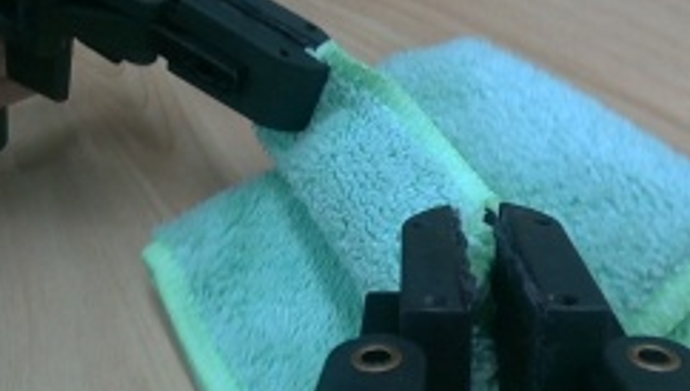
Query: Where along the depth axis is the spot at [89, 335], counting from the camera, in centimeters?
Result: 18.6 centimeters.
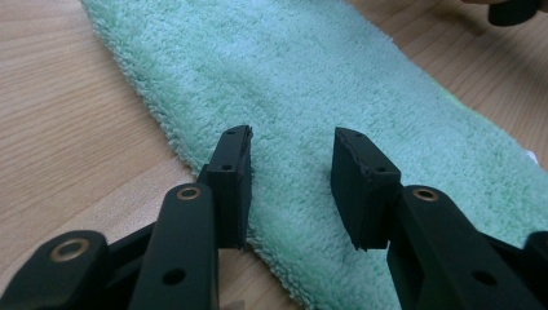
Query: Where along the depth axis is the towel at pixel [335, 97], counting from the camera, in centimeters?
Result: 12.8 centimeters.
